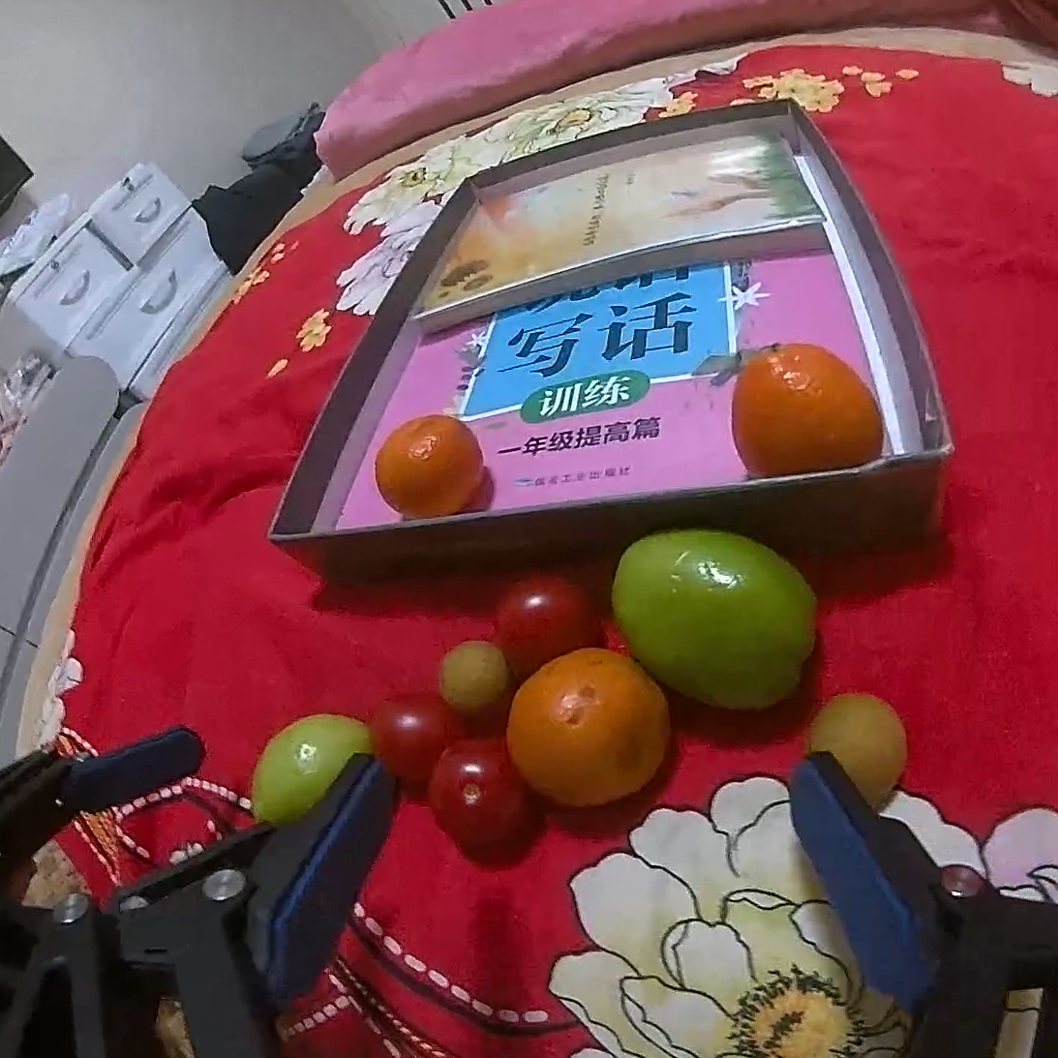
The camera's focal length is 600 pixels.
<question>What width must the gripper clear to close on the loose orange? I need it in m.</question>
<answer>0.042 m</answer>
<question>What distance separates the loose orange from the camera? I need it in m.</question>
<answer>0.136 m</answer>
